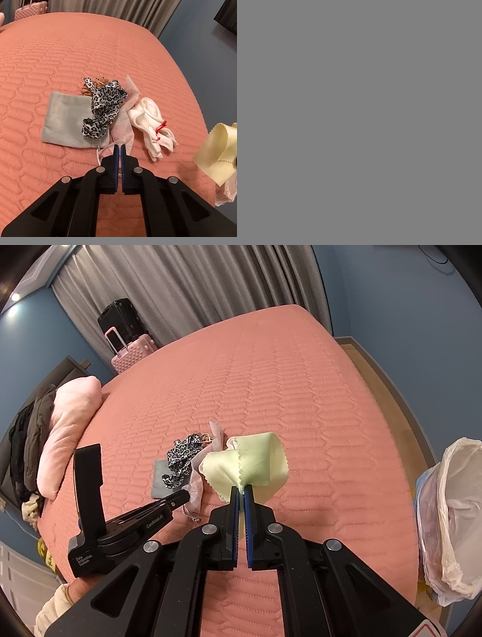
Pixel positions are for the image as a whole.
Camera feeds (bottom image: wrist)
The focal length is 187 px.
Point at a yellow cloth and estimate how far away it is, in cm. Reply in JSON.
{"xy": [256, 462], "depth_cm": 12.4}
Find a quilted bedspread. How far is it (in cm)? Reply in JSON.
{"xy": [316, 413], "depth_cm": 28.3}
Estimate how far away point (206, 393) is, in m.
0.43
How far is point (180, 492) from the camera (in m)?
0.23
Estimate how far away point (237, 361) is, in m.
0.49
